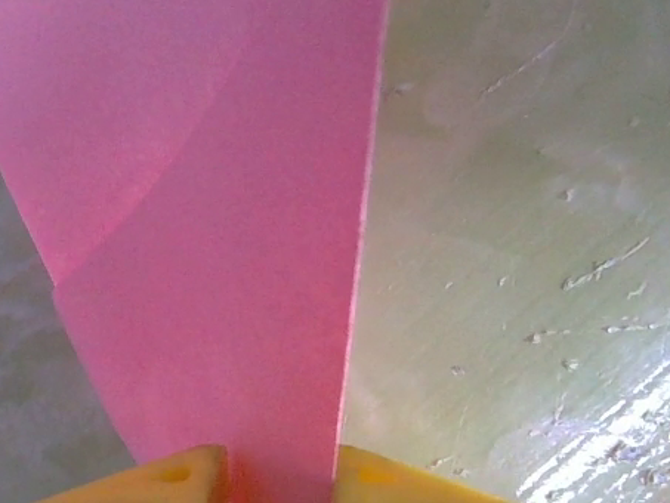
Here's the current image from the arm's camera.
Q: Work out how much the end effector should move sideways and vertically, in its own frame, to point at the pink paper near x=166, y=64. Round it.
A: 2 centimetres to the left / 5 centimetres up.
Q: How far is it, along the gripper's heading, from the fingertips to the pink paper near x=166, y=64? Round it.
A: About 5 centimetres.
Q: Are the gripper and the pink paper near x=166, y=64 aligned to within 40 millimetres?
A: No.
